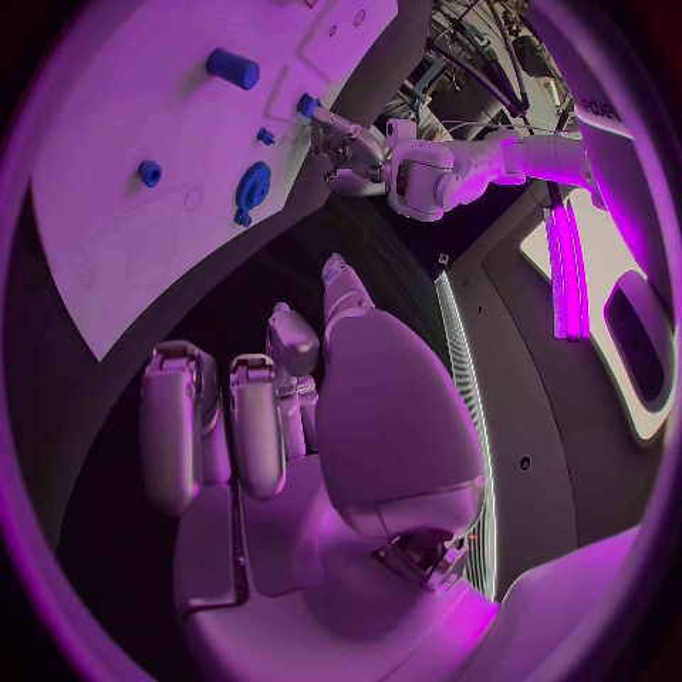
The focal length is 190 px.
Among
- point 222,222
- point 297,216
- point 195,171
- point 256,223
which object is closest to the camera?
point 195,171

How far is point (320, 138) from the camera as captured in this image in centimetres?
24.7

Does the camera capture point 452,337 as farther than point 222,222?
Yes

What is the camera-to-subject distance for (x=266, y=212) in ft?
1.067

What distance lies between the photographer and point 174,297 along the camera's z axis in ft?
0.679

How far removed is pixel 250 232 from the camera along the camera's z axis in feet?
1.071

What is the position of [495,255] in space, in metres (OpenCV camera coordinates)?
(1.920, -0.825, 1.756)

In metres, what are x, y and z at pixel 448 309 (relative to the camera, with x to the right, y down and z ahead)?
(1.377, -0.307, 2.110)

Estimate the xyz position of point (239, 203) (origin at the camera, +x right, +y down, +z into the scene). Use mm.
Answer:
(-129, -146, 212)

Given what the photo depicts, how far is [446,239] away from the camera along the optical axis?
7.237ft

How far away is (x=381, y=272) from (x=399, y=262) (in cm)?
52.5

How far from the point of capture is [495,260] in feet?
5.654

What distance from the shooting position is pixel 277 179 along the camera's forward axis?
0.278 metres

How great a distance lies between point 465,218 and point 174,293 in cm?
295.2

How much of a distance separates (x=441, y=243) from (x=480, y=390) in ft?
5.496

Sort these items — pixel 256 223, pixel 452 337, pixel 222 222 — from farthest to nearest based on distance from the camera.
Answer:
1. pixel 452 337
2. pixel 256 223
3. pixel 222 222

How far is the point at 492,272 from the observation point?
1.704 meters

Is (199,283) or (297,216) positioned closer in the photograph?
(199,283)

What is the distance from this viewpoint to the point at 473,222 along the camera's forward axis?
202.7 cm

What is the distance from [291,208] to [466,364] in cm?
185.0

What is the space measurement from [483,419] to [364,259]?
1400 millimetres

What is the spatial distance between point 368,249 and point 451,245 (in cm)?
150.3
